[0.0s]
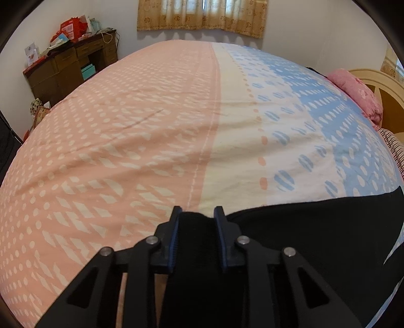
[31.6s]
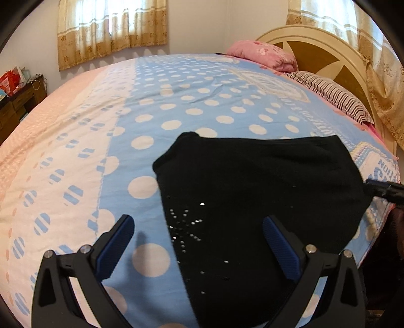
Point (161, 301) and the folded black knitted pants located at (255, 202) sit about 10.6 centimeters from each other.
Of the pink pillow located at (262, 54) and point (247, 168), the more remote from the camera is the pink pillow located at (262, 54).
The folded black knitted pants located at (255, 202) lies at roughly 11.5 centimeters from the camera.
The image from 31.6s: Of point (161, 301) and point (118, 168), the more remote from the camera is point (118, 168).
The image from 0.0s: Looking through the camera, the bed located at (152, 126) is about 18.0 centimeters away.
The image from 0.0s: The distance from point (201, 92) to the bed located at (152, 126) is 13.0 centimeters.
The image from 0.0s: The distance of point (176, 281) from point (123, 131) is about 16.9 centimeters.
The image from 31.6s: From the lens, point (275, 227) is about 8.3 centimeters away.
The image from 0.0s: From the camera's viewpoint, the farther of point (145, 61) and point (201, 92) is point (145, 61).
